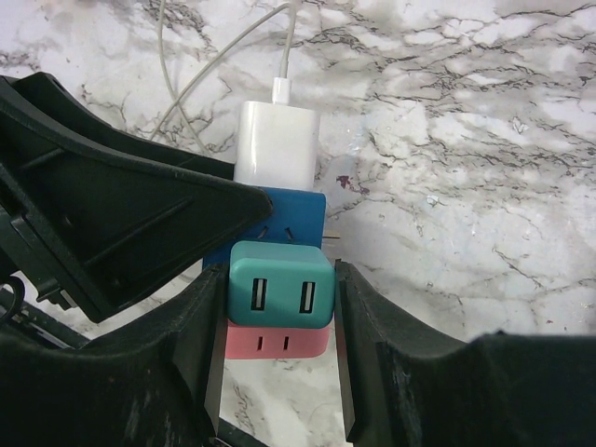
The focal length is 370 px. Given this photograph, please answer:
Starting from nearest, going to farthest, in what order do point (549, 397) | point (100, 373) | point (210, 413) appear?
point (549, 397) → point (100, 373) → point (210, 413)

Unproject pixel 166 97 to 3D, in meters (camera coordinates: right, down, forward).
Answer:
(-0.115, -0.110, 0.311)

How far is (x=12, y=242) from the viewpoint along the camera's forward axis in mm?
127

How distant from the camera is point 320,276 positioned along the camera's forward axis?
130mm

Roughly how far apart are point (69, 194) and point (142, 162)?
1.13 inches

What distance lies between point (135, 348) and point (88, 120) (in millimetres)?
171

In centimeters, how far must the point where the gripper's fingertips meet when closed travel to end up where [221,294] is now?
3.5

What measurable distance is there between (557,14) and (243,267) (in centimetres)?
24.7

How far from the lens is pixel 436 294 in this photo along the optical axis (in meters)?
0.24

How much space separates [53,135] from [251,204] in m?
0.08

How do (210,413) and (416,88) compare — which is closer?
(210,413)

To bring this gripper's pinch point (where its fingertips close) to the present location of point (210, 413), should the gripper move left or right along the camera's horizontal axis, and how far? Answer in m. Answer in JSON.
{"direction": "left", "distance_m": 0.021}

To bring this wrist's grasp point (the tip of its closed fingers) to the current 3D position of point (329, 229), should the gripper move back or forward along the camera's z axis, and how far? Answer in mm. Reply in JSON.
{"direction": "forward", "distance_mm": 116}

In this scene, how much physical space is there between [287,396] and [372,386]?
0.22m

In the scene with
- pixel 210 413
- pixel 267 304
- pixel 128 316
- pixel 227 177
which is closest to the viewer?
pixel 210 413

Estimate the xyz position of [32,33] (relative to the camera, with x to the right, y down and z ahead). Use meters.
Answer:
(-0.270, -0.193, 0.363)

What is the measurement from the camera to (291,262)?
0.13m

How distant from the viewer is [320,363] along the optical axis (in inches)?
10.45

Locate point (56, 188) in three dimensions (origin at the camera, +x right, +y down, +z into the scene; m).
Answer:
(-0.090, -0.014, 0.133)

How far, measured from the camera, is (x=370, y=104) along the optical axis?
0.26 metres

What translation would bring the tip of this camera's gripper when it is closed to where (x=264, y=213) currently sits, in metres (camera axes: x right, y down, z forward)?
(-0.011, -0.025, 0.019)

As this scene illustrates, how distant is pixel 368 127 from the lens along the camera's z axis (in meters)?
0.26

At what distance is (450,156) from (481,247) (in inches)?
2.45

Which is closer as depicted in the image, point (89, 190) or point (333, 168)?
point (89, 190)

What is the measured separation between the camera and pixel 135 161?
0.14 meters

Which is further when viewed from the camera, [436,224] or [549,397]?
[436,224]

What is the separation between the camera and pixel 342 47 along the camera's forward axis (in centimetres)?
26.3
